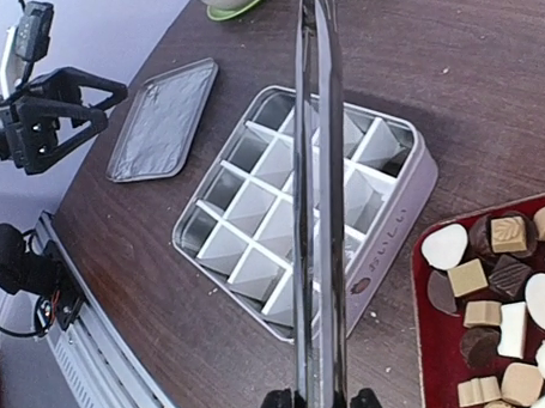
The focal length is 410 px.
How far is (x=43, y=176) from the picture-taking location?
72.3 cm

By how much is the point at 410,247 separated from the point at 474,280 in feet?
0.218

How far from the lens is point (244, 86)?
0.504 m

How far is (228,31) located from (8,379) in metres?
0.738

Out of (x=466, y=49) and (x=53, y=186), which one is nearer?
(x=466, y=49)

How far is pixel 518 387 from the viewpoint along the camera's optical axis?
0.204 m

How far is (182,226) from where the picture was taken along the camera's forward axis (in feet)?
1.256

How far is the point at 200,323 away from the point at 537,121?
361 millimetres

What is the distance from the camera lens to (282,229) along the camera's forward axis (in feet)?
1.099

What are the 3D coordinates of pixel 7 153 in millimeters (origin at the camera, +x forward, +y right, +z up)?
(351, -269, 47)

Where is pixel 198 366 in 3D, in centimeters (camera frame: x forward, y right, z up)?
(37.7, -7.6, -16.0)

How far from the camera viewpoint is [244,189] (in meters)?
0.357

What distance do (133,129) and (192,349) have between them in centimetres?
39.0

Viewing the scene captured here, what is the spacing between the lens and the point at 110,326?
482 millimetres

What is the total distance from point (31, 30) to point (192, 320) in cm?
31.9

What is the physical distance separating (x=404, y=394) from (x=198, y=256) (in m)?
0.207

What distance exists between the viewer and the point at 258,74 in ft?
1.639

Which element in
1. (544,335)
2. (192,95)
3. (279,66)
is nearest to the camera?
(544,335)

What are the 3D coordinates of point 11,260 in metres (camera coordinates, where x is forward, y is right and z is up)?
(0.496, -0.373, -0.082)

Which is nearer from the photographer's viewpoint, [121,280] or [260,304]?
[260,304]

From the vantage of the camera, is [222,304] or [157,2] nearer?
[222,304]

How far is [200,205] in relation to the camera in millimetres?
380

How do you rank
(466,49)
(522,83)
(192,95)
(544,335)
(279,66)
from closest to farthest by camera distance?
1. (544,335)
2. (522,83)
3. (466,49)
4. (279,66)
5. (192,95)
